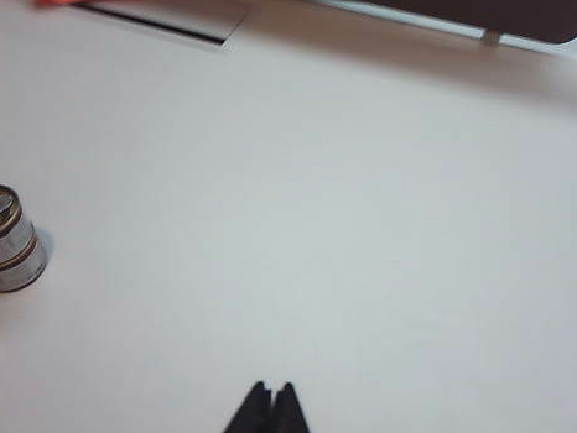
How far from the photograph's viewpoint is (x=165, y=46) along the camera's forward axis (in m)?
0.695

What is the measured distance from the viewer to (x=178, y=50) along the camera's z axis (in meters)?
0.690

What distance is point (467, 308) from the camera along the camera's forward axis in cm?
46.5

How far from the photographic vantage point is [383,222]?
523mm

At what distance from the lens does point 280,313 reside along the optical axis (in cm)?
46.4

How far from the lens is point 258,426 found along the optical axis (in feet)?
0.288

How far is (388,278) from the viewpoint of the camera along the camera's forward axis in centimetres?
48.4

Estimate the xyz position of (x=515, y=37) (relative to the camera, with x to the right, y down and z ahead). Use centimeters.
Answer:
(29.7, -23.4, 70.9)

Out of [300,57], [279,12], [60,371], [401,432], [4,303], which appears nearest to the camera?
[401,432]

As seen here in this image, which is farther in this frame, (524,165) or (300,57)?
(300,57)

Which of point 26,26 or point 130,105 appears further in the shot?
point 26,26

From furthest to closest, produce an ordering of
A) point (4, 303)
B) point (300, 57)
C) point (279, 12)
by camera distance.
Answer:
point (279, 12), point (300, 57), point (4, 303)

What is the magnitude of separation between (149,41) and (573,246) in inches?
21.05

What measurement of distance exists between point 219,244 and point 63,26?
15.78 inches

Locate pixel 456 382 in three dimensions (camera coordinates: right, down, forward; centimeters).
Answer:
(12.7, 12.6, 42.6)

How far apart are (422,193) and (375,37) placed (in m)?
0.268

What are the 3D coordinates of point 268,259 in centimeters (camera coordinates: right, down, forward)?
(-1.8, 3.7, 49.8)

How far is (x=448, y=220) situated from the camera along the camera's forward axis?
523 millimetres

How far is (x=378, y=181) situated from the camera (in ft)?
1.823

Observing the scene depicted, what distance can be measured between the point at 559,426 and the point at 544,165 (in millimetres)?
272

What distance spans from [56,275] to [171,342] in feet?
0.393

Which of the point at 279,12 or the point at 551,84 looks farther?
the point at 279,12

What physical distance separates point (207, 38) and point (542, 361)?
526 mm
